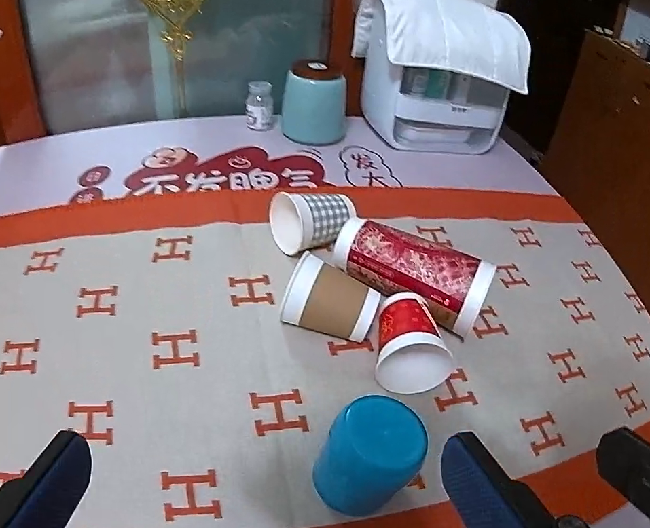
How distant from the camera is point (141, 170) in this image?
634mm

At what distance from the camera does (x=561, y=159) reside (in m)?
2.122

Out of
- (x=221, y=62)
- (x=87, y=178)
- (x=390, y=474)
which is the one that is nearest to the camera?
(x=390, y=474)

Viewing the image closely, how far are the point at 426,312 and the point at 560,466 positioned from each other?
0.224 metres

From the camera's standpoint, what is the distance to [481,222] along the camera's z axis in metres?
0.637

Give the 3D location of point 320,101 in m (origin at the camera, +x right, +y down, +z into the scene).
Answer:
(-0.001, -0.283, 0.689)

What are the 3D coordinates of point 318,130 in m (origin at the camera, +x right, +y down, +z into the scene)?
(-0.006, -0.240, 0.728)

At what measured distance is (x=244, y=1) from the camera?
0.704m

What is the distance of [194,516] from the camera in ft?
0.911

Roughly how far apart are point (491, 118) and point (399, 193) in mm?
294

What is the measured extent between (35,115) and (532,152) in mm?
3185

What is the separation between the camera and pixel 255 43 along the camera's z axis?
77.4 cm

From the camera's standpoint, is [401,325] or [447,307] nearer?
[401,325]

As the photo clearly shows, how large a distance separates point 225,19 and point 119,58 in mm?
230

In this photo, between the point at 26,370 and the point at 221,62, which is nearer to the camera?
the point at 26,370

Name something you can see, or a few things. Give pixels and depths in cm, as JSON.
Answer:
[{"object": "blue plastic cup", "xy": [368, 455], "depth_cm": 24.2}, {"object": "teal jar", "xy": [314, 102], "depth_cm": 68.9}, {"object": "long red tube", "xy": [416, 275], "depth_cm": 43.1}]

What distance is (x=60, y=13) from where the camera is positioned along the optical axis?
1.955 ft

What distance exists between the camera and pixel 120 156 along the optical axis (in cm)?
66.7
